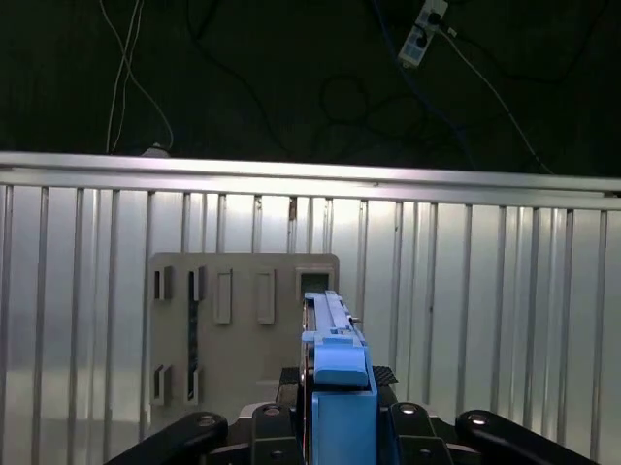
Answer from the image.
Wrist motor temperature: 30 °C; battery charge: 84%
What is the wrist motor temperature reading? The wrist motor temperature is 30 °C.
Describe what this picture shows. A black gripper holds a blue object over a ribbed silver metal surface, next to a flat grey panel with slots and raised parts, with cables and a power strip on the dark area beyond.
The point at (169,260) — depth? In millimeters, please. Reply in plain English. It's 421 mm away.
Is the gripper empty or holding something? The gripper is holding a blue object.
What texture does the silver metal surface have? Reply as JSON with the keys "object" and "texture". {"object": "silver metal surface", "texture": "ribbed with parallel grooves"}
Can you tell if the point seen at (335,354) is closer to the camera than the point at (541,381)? Yes.
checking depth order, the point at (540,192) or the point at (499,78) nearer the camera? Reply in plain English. The point at (540,192).
